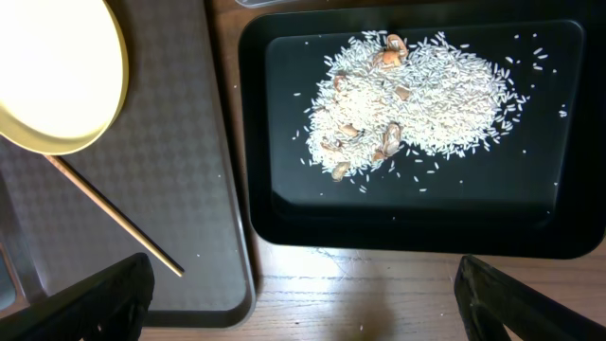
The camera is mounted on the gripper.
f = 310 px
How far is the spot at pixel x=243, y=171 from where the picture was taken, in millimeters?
Approx. 302 millimeters.
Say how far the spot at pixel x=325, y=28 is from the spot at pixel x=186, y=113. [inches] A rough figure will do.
Approx. 6 inches.
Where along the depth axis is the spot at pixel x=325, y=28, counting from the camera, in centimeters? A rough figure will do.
Approx. 25 centimeters.
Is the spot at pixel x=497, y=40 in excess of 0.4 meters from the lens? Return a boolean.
False
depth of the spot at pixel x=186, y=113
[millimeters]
Approx. 295 millimeters.
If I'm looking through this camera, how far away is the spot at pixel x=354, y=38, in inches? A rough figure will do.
Approx. 10 inches.
